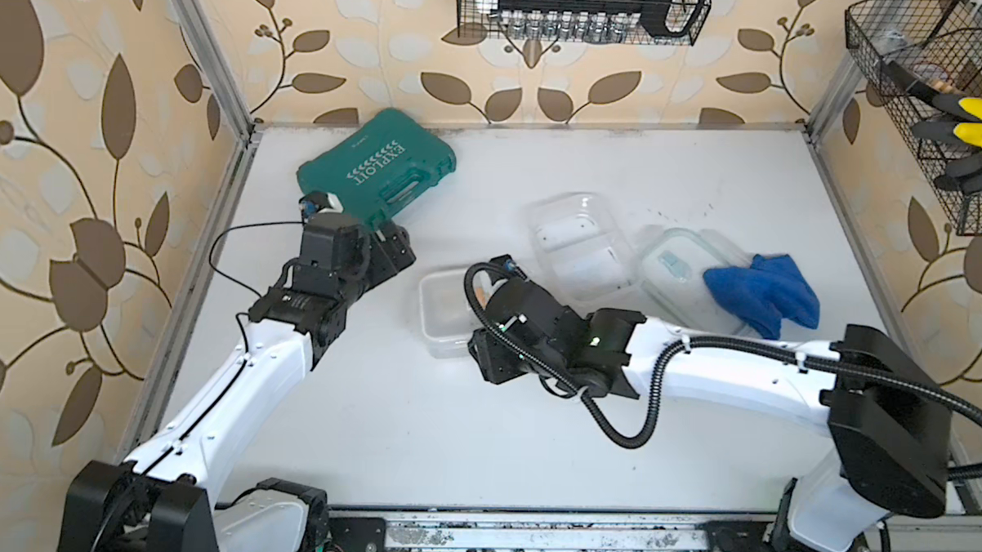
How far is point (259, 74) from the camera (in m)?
1.171
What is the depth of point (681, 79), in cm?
118.1
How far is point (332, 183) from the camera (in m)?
1.086
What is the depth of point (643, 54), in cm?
113.5
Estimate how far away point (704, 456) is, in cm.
89.6
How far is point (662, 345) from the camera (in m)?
0.558
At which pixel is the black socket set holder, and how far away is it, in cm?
(573, 2), 86.4 cm
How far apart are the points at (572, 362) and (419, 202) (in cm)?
57.0
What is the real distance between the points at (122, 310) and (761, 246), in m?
1.025
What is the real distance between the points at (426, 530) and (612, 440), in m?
0.359
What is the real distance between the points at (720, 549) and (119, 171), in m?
0.951
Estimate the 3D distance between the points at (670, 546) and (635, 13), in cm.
71.8
